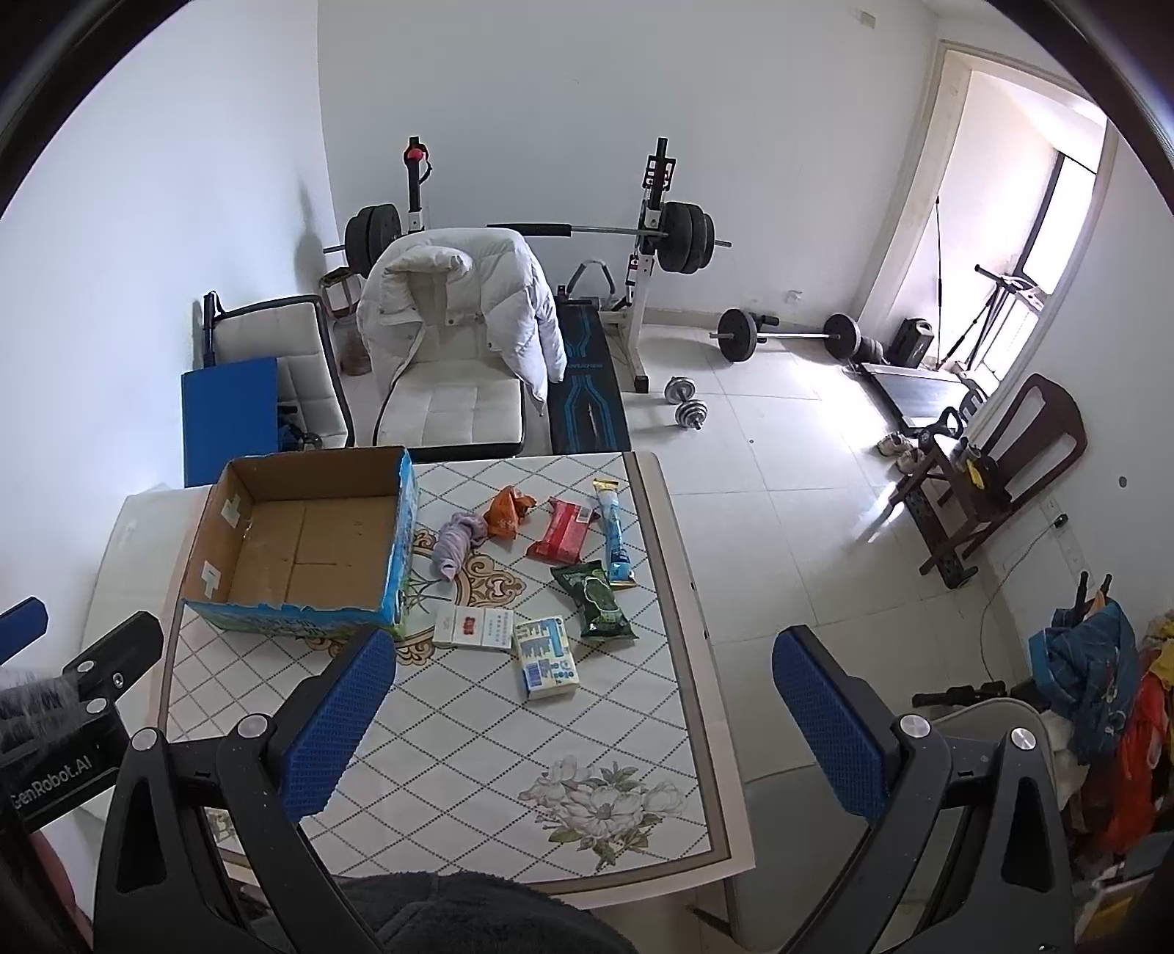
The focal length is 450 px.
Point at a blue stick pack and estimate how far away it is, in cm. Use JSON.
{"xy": [613, 530], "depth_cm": 66.3}
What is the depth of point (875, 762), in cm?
6.3
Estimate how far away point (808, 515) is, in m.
1.671
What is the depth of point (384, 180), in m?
1.559
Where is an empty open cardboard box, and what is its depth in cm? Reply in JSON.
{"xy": [309, 544], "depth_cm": 61.8}
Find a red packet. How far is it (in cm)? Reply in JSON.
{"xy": [563, 529], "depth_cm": 65.6}
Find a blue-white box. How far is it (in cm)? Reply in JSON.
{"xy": [545, 655], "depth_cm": 52.3}
